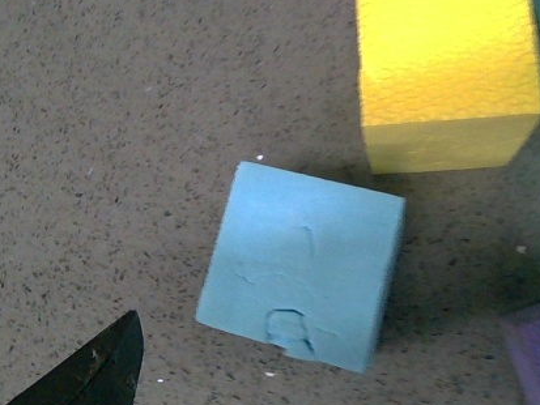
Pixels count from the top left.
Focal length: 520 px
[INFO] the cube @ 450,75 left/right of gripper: Right.
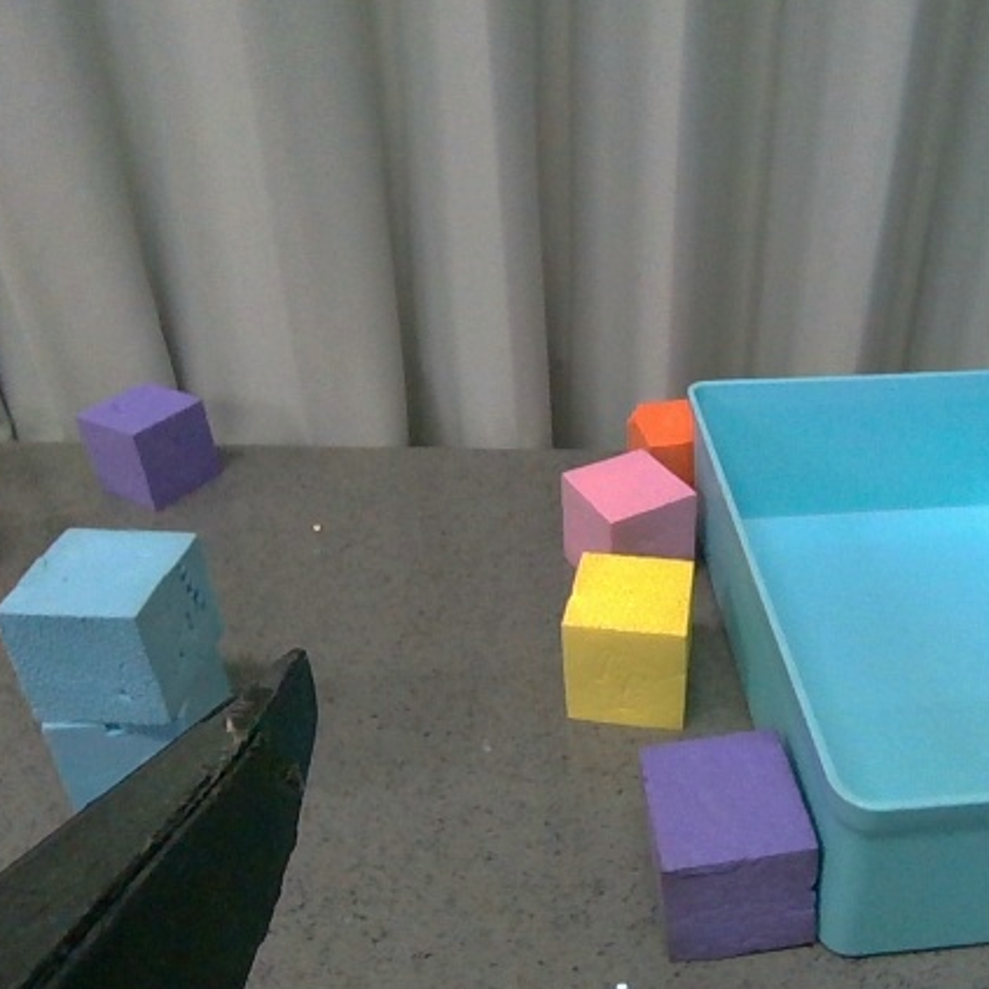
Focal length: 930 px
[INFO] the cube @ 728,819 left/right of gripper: Right.
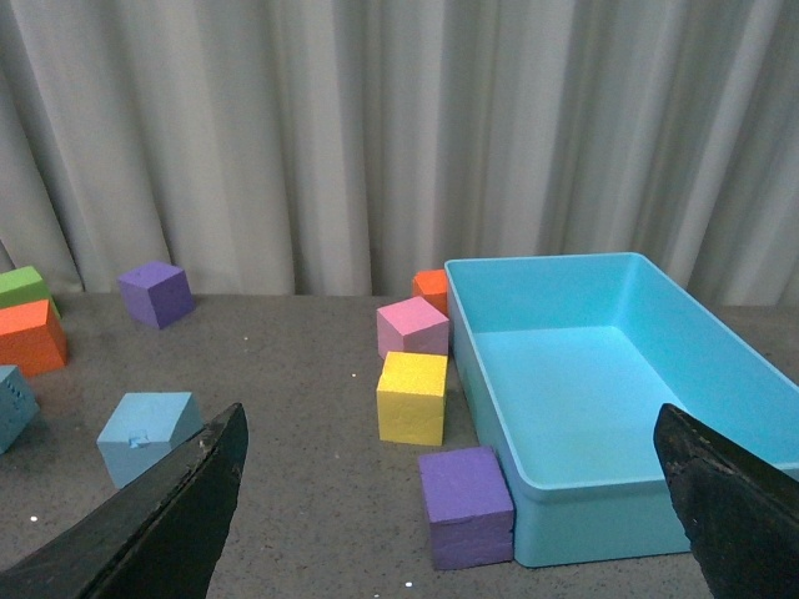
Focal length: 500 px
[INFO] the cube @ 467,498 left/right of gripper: Right.
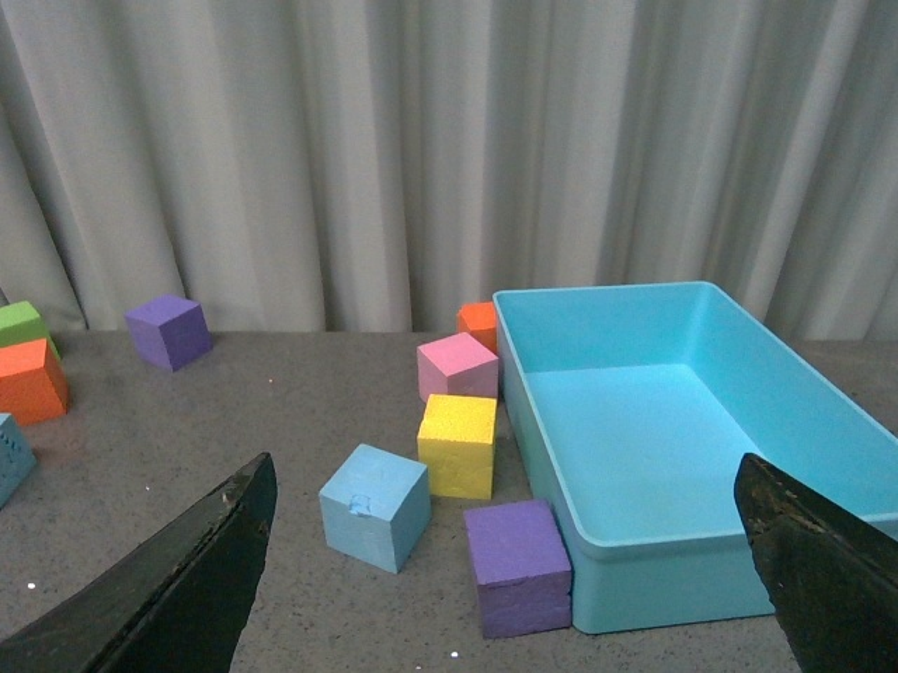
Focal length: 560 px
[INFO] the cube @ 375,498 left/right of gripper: Left.
